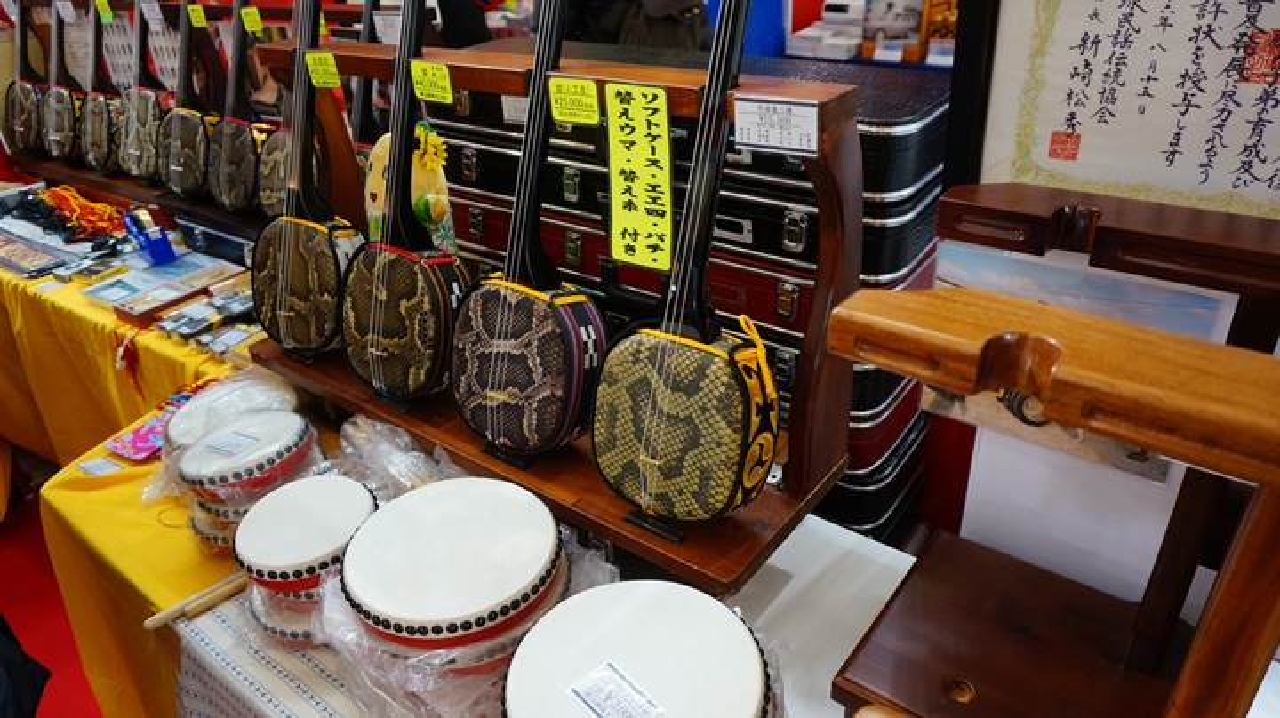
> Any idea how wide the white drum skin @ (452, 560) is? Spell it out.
Twenty-two centimetres
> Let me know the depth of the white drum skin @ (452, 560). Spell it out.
Ninety-eight centimetres
